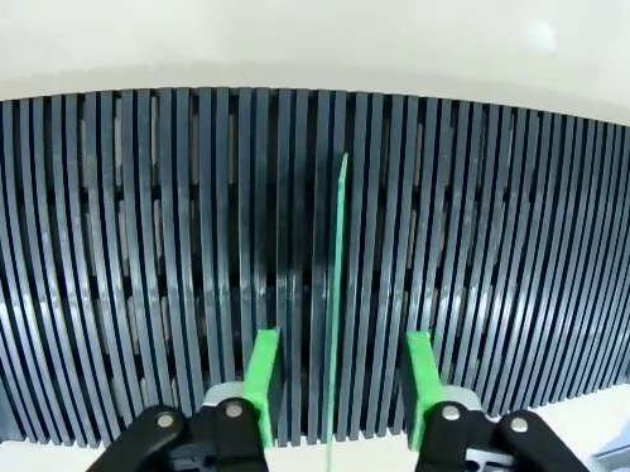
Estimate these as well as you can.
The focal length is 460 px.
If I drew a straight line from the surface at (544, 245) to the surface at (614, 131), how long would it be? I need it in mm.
78 mm
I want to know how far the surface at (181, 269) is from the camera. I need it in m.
0.191 m
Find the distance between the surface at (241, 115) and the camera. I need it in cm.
17.4 cm
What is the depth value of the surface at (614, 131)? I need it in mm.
206 mm
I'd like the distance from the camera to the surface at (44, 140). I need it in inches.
6.4 in
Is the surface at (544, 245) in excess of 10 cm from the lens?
yes
